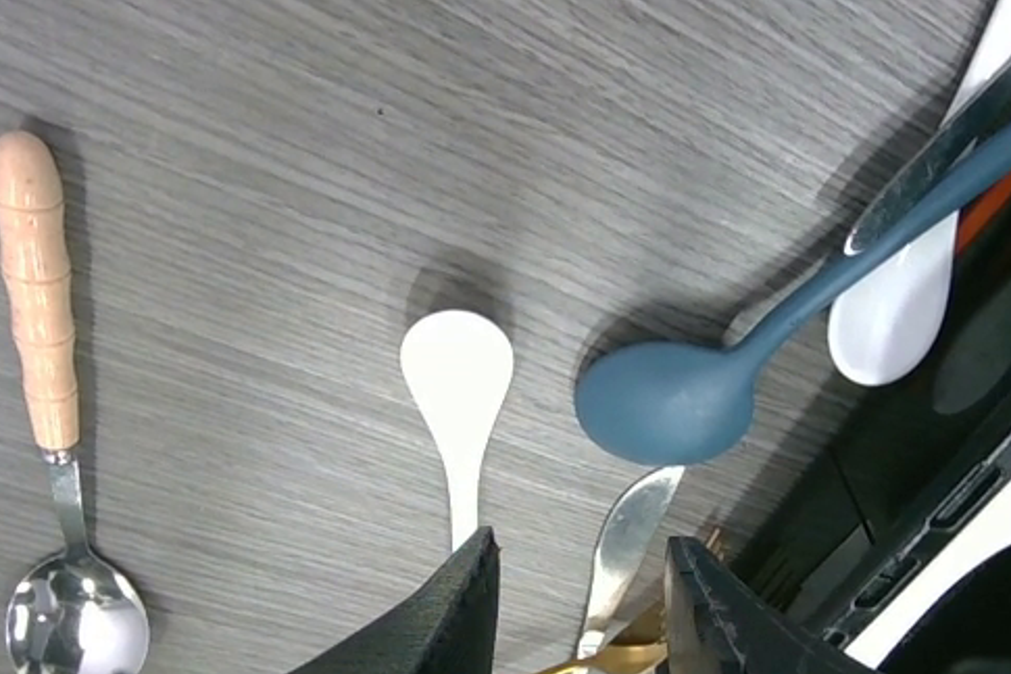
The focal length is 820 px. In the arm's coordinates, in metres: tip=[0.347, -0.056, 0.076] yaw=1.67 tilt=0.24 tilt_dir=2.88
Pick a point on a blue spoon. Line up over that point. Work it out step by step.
Blue spoon: pixel (657, 401)
Spot straight below the gripper: (567, 364)
Error right in the picture ≈ 0.020 m
Error up in the picture ≈ -0.003 m
Picture right, in the arm's axes = (cos(yaw), sin(yaw)) = (cos(1.67), sin(1.67)) = (-0.099, 0.995)
Picture up, in the arm's axes = (-sin(yaw), cos(yaw)) = (-0.995, -0.099)
Move = error right * picture right + error up * picture up = 0.020 * (-0.099, 0.995) + (-0.003) * (-0.995, -0.099) = (0.001, 0.020) m
New position = tip + move = (0.347, -0.056) + (0.001, 0.020) = (0.348, -0.036) m
Distance to move = sqrt(0.001^2 + 0.020^2) = 0.02002 m
Lined up to begin with (within 0.02 m)? 0.02002 >= 0.02, so no
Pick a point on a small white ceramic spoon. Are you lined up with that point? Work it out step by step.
Small white ceramic spoon: pixel (453, 349)
Spot straight below the gripper: (567, 364)
Error right in the picture ≈ -0.026 m
Error up in the picture ≈ 0.013 m
Picture right, in the arm's axes = (cos(yaw), sin(yaw)) = (cos(1.67), sin(1.67)) = (-0.099, 0.995)
Picture up, in the arm's axes = (-sin(yaw), cos(yaw)) = (-0.995, -0.099)
Move = error right * picture right + error up * picture up = -0.026 * (-0.099, 0.995) + 0.013 * (-0.995, -0.099) = (-0.010, -0.027) m
New position = tip + move = (0.347, -0.056) + (-0.010, -0.027) = (0.337, -0.083) m
Distance to move = sqrt((-0.010)^2 + (-0.027)^2) = 0.029 m
Lined up (within 0.02 m)? 0.029 >= 0.02, so no
